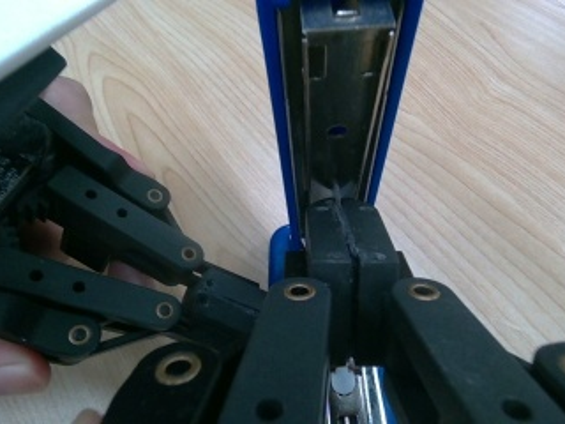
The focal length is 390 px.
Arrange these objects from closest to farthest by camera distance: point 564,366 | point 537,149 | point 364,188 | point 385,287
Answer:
point 564,366, point 385,287, point 364,188, point 537,149

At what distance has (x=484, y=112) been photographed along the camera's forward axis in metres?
0.21

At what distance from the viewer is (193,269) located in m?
0.12

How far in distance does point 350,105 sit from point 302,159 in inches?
0.72

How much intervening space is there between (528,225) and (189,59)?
0.22 meters

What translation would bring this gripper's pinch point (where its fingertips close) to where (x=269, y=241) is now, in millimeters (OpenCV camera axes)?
(-22, 7, 71)

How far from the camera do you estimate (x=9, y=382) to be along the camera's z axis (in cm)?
9.8

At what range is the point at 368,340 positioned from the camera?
7.8cm

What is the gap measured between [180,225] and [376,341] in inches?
5.24

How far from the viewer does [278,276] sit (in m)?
0.16

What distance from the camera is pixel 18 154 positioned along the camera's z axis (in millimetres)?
104

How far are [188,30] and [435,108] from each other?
17.4 cm

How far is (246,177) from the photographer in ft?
0.66

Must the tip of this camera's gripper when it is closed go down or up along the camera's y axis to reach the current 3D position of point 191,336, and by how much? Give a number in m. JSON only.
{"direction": "down", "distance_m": 0.032}

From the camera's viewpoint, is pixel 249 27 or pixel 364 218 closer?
pixel 364 218

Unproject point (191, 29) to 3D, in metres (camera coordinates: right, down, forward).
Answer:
(-0.062, -0.126, 0.268)

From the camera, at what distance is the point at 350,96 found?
76 millimetres

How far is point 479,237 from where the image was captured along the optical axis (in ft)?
0.57

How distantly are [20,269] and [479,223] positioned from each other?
17.7cm

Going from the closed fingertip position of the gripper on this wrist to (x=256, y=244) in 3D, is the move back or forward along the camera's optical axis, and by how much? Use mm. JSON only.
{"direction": "forward", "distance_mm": 70}

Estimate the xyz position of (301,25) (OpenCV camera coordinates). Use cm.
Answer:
(0.3, -3.3, 6.8)

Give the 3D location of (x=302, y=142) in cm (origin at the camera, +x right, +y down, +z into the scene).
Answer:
(0.5, -1.6, 8.6)

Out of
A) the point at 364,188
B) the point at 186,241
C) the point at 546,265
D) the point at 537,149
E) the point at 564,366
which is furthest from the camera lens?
the point at 537,149

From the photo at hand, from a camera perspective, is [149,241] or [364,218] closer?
[364,218]

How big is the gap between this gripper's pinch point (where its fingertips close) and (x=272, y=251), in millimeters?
61

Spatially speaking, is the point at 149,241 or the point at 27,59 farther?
the point at 149,241

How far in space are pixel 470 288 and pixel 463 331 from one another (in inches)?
4.59
